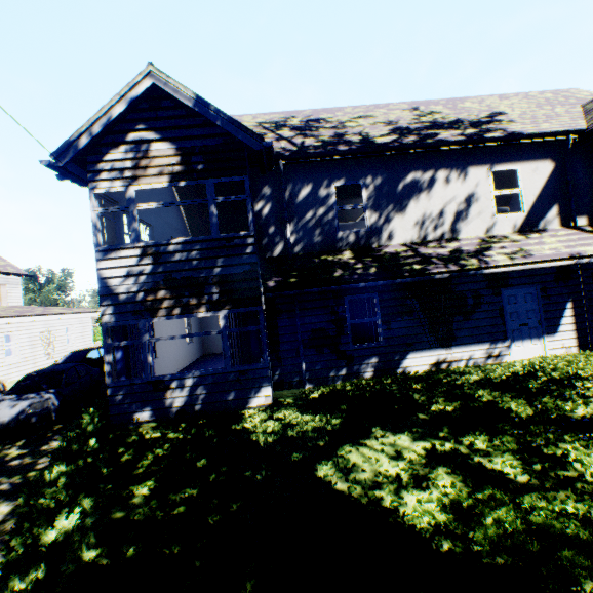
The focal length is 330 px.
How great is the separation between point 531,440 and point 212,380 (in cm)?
688

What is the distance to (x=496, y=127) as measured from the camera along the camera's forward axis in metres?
10.7

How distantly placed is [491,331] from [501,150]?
226 inches

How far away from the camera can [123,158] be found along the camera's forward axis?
28.2 feet

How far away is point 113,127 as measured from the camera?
856cm

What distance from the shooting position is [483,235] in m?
10.1

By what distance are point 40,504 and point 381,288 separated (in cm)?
872

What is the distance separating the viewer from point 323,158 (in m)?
9.80

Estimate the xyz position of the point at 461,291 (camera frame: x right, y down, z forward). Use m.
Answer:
(5.09, -0.15, 10.08)

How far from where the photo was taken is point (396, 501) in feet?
15.1

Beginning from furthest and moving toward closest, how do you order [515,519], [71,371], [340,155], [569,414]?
[71,371] → [340,155] → [569,414] → [515,519]

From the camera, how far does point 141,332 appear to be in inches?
337

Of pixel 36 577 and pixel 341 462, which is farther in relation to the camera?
pixel 341 462

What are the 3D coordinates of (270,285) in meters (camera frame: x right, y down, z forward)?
(-0.69, -0.29, 8.73)

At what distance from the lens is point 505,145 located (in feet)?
33.3

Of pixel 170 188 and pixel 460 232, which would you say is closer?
pixel 460 232

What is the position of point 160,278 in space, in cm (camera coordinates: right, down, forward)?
(-355, -48, 861)

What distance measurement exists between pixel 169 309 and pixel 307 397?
4377 millimetres

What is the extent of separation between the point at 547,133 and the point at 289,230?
842 cm

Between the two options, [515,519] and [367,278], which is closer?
[515,519]

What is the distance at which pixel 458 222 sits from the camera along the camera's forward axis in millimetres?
10108

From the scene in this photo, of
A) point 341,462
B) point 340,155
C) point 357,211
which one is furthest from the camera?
point 357,211

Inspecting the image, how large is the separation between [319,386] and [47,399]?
27.6 feet
